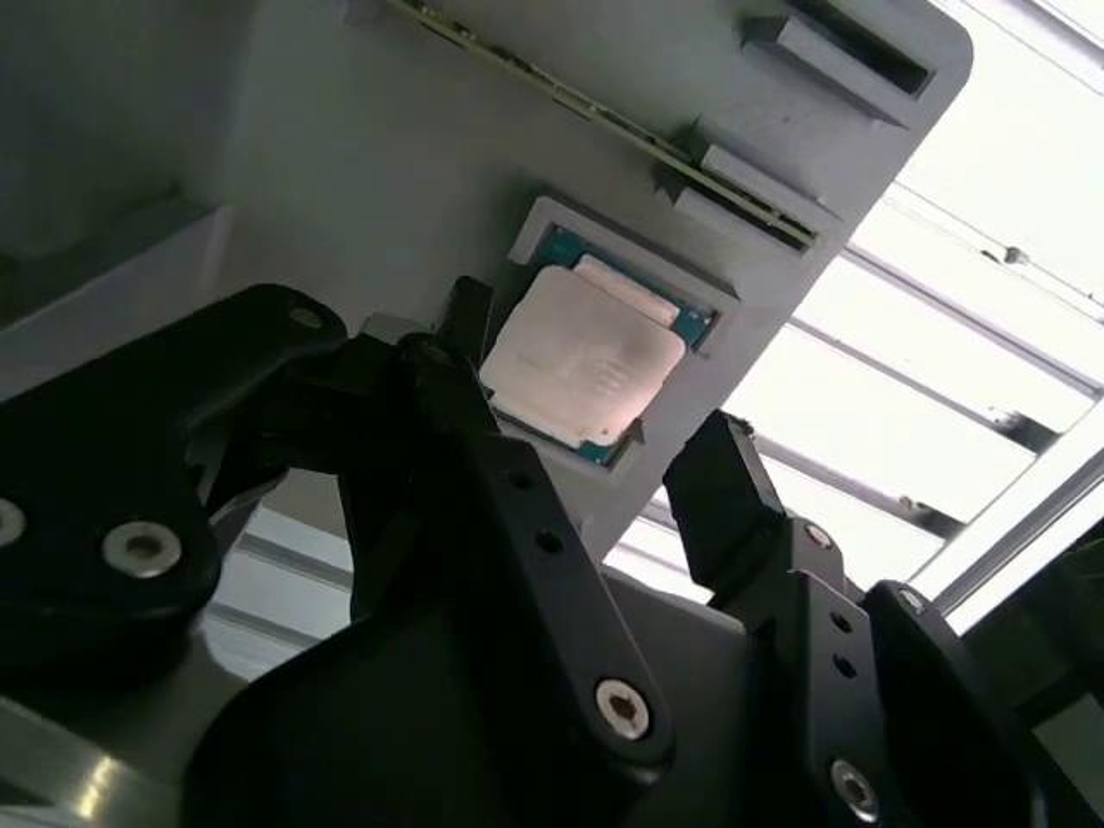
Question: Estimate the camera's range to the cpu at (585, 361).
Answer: 17.5 cm

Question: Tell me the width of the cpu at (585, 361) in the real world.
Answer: 4.3 cm

